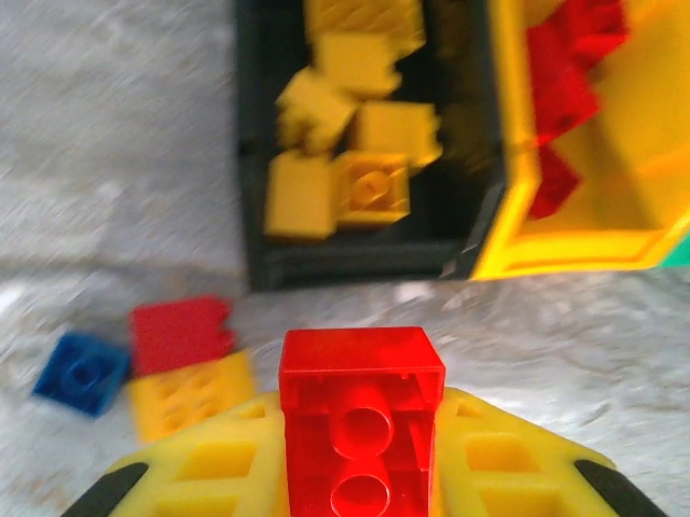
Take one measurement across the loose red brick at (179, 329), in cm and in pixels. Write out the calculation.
Physical size: about 3.1 cm
Edges: (175, 301), (186, 365)
Apparent size = sqrt((186 - 175)^2 + (365 - 301)^2) = 65 px
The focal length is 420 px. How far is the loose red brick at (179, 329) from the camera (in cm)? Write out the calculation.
Depth = focal length * physical size / apparent size = 420 * 3.1 / 65 = 20.0 cm
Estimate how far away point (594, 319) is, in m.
0.279
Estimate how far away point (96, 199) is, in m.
0.226
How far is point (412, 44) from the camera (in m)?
0.248
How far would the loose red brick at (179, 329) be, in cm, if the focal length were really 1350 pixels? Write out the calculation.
Depth = focal length * physical size / apparent size = 1350 * 3.1 / 65 = 64.4 cm
